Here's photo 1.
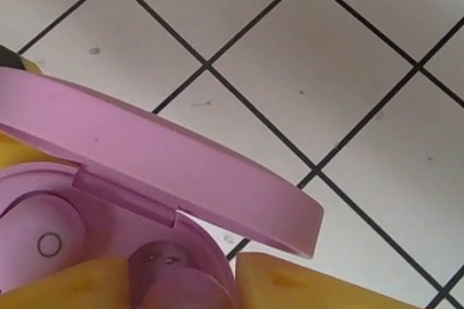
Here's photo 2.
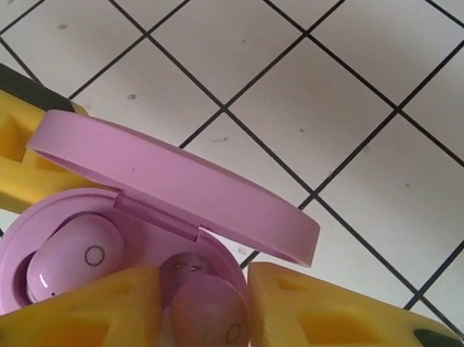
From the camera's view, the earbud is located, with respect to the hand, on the left.
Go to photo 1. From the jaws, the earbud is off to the left as seen in the photo.
